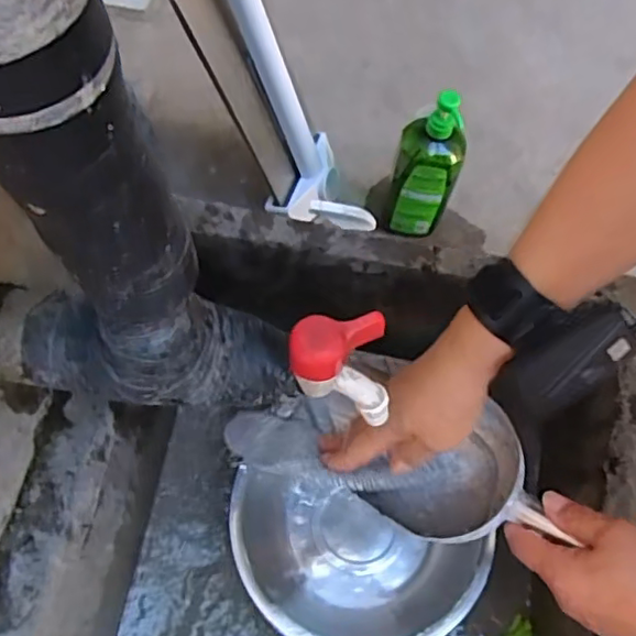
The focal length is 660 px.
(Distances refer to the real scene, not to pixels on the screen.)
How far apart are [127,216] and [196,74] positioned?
105.7 centimetres

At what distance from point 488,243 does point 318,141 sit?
0.331 meters

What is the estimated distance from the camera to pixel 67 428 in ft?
1.631

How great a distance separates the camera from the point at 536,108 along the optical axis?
1.323 m

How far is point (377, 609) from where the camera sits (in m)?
0.649

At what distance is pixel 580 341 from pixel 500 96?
1.082 m

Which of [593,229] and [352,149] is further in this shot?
[352,149]

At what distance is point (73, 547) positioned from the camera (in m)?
0.483

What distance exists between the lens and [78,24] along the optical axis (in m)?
0.168

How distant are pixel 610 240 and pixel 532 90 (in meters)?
1.095

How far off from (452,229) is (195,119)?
1.595 ft

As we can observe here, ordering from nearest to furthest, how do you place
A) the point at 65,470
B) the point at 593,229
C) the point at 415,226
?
the point at 593,229, the point at 65,470, the point at 415,226

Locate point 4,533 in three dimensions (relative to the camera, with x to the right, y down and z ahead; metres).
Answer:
(-0.220, 0.151, 0.462)

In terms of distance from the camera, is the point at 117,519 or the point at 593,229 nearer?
the point at 593,229

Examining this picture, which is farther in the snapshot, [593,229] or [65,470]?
[65,470]

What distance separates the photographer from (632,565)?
1.187 ft

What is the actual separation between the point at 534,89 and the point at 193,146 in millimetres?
700

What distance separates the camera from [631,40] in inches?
55.21

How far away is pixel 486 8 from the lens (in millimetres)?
1337

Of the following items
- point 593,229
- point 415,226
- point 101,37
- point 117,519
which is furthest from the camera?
point 415,226

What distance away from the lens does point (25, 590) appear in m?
0.449

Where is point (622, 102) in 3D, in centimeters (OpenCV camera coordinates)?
(15.0, -10.6, 32.6)

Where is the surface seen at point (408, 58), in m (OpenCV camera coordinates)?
(0.177, -0.506, 1.287)
